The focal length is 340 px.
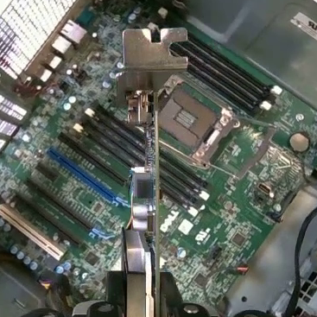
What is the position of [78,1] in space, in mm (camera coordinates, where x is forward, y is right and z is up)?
(345, -83, 165)

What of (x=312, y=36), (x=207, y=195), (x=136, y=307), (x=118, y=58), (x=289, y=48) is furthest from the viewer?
(x=118, y=58)

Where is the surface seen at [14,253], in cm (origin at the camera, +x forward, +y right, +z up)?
(35.6, -15.7, -10.4)

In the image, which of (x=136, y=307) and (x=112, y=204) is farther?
(x=112, y=204)

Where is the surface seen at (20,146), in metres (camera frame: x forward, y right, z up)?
(0.364, -0.154, 0.013)

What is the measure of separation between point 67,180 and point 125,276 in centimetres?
25.8

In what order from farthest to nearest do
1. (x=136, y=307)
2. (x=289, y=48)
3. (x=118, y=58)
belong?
(x=118, y=58) > (x=289, y=48) > (x=136, y=307)

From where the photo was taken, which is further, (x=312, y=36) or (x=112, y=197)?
(x=112, y=197)

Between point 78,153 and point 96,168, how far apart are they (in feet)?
0.089

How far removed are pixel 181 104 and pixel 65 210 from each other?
17.0 cm

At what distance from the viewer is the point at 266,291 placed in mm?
381

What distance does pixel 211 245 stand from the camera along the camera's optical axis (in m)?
0.367

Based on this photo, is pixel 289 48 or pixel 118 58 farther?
pixel 118 58

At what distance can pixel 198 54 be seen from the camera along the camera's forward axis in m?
0.378

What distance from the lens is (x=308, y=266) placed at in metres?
0.378

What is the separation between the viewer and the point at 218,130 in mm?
375

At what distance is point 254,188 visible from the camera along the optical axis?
1.230 ft

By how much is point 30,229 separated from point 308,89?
12.58 inches

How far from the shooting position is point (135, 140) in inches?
14.55

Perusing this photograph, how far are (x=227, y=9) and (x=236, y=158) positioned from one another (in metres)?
0.150

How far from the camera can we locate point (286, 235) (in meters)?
0.386

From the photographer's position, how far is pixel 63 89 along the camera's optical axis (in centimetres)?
36.2

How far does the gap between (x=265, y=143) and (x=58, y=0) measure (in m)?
0.234
